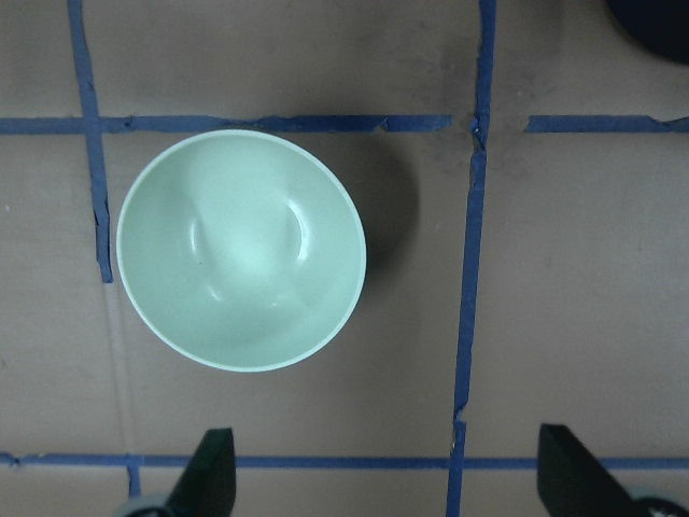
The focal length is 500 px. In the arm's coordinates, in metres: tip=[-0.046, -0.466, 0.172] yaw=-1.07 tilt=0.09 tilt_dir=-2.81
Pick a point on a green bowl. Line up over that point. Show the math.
Green bowl: at (242, 245)
Going straight down, the gripper lands at: (369, 293)
Gap right in the picture ≈ -0.080 m
Gap up in the picture ≈ 0.036 m
Picture right, in the arm's axes = (cos(yaw), sin(yaw)) = (cos(-1.07), sin(-1.07)) = (0.480, -0.877)
Picture up, in the arm's axes = (-sin(yaw), cos(yaw)) = (0.877, 0.480)
Move = gap right * picture right + gap up * picture up = -0.080 * (0.480, -0.877) + 0.036 * (0.877, 0.480) = (-0.007, 0.087) m
Target = tip + move = (-0.046, -0.466) + (-0.007, 0.087) = (-0.053, -0.379) m
Distance to move = sqrt((-0.007)^2 + 0.087^2) = 0.087 m
Lined up before the move (within 0.02 m)? 0.087 >= 0.02, so no
